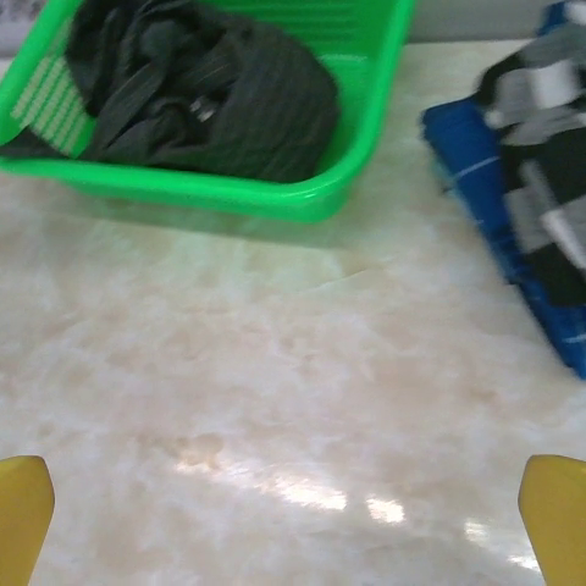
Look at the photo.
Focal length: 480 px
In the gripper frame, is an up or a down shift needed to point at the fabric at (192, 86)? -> The gripper should go up.
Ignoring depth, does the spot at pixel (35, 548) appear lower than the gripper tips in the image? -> Yes.
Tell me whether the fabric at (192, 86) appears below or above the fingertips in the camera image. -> In the camera image, the fabric at (192, 86) is above the fingertips.
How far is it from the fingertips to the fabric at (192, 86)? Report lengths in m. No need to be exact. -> I estimate 0.40 meters.
